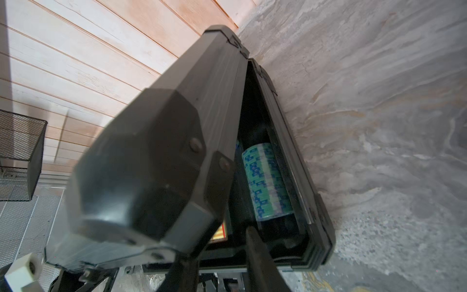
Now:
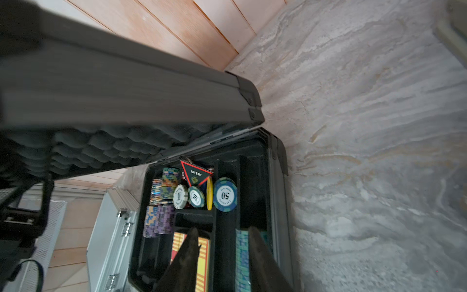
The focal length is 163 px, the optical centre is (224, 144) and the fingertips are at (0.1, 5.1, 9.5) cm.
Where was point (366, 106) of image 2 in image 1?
[370, 57]
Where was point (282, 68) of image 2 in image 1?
[282, 33]
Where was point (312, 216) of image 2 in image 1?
[313, 176]
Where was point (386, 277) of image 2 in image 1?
[389, 225]
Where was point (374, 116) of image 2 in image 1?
[379, 65]
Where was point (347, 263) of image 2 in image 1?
[349, 216]
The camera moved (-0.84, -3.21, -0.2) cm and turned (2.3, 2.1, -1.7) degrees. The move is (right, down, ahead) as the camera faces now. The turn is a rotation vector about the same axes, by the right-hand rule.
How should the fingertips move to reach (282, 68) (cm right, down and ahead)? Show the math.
In image 1: (282, 33)
Lens distortion: small, but non-square pixels can throw off triangulation
Estimated depth: about 25.7 cm
Right of the camera: about 9.3 cm
Down from the camera: about -11.1 cm
From the fingertips = (right, down, depth) - fingertips = (9.3, -11.1, 25.7) - (0.1, 5.1, 9.5) = (9.2, -16.2, 16.2) cm
Between the fingers? no
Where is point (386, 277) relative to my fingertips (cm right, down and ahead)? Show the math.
In image 1: (389, 225)
Lens distortion: small, but non-square pixels can throw off triangulation
Estimated depth: about 13.1 cm
Right of the camera: about 13.1 cm
Down from the camera: about 10.0 cm
From the fingertips = (right, down, depth) - fingertips = (13.1, 10.0, 13.1) - (0.1, 5.1, 9.5) = (13.0, 4.9, 3.6) cm
Between the fingers? no
